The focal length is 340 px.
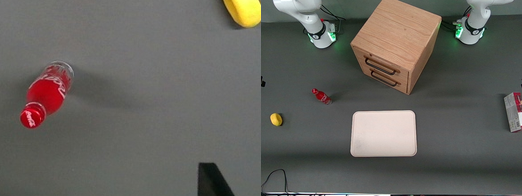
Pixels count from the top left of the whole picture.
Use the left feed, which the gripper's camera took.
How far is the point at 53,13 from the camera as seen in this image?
56.3cm

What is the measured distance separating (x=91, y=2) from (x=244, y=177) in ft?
1.419

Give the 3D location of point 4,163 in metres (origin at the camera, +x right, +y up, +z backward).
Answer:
(-0.236, -0.122, -0.653)

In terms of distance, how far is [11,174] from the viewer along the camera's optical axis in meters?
0.660

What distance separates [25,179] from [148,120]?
25.9 centimetres

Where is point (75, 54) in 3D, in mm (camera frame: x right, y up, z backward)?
(-96, 75, -588)

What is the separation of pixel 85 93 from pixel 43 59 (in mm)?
96

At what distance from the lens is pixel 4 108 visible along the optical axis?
616 mm

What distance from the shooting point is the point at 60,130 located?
63.4 centimetres

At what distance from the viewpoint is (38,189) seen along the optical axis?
67.4cm

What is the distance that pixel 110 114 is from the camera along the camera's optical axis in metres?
0.627

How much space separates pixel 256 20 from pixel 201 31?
3.54 inches

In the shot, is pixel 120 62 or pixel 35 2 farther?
pixel 120 62

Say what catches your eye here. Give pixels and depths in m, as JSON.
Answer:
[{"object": "red bottle", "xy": [45, 94], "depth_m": 0.462}, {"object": "yellow lemon", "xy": [242, 1], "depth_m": 0.522}]

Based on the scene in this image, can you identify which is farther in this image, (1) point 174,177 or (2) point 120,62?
(1) point 174,177

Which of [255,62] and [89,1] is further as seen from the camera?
[255,62]

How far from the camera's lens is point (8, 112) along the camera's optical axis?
0.619 meters

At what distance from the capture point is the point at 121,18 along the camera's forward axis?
570 millimetres
